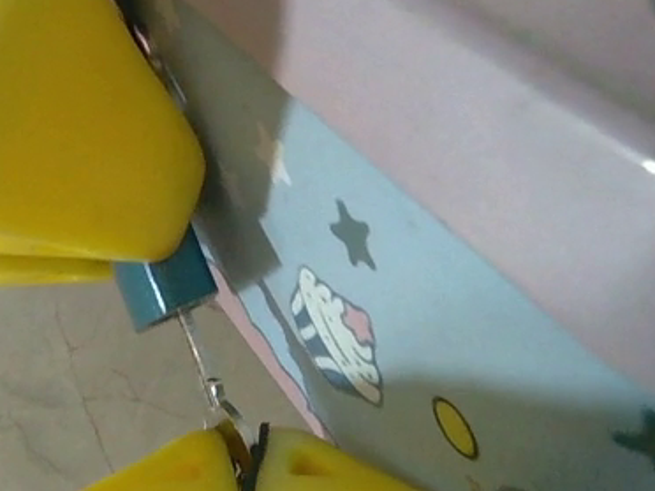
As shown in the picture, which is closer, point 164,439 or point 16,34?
point 16,34

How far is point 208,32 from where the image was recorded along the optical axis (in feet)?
0.237

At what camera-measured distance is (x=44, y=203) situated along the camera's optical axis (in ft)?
0.214

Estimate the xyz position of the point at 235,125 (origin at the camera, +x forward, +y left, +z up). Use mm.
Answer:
(77, 10, 14)

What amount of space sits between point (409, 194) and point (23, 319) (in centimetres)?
15.7

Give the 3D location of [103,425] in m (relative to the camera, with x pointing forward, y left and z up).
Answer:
(0.165, 0.055, -0.044)

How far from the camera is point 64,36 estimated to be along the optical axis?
2.52 inches

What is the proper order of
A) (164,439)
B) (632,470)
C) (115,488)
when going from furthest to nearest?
(164,439)
(115,488)
(632,470)

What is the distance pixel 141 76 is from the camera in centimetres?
7.3

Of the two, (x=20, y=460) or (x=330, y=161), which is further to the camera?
(x=20, y=460)

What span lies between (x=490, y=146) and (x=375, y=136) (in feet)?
0.037

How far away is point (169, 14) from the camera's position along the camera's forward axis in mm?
78

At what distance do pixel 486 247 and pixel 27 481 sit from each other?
0.151 metres

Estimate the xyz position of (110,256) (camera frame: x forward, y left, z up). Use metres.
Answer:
(0.077, 0.025, -0.001)

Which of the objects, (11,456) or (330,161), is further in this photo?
(11,456)

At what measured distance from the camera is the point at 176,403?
164mm

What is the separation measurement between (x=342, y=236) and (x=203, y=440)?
36 mm

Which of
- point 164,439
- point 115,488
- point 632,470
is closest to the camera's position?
point 632,470

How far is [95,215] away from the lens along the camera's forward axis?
71 mm

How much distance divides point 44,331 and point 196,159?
0.385ft

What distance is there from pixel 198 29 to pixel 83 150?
0.061ft

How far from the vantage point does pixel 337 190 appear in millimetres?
64

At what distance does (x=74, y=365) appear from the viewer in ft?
0.567
